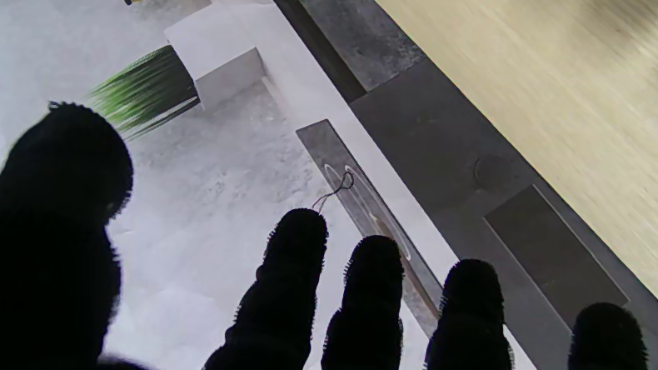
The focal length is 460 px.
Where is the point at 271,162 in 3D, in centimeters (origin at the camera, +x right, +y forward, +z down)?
(-5.8, 45.6, -2.3)

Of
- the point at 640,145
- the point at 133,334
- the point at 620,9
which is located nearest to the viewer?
the point at 620,9

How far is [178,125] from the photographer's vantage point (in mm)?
472

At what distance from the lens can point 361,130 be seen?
45.9 centimetres

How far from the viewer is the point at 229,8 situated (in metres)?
0.508

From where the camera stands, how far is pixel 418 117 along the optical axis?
1.499ft

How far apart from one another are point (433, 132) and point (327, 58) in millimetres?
138

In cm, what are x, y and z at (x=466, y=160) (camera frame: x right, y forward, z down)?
(12.9, 44.2, -2.4)

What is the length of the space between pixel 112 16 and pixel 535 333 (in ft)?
1.824

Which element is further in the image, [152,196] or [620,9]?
[152,196]

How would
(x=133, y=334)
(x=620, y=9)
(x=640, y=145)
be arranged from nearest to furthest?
(x=620, y=9)
(x=640, y=145)
(x=133, y=334)

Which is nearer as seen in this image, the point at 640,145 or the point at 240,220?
the point at 640,145

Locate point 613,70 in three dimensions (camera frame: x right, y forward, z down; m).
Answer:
(0.133, 0.220, -0.054)

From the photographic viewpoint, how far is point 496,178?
1.427 feet

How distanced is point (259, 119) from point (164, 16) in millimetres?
184

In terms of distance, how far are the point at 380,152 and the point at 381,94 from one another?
0.062 m

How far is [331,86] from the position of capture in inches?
18.69

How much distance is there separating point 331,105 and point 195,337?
260 mm

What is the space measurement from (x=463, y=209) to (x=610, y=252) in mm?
121

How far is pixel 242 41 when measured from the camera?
19.39 inches

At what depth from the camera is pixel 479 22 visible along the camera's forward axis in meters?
0.308

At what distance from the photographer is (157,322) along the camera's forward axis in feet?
1.382

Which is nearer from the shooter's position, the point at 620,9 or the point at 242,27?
the point at 620,9
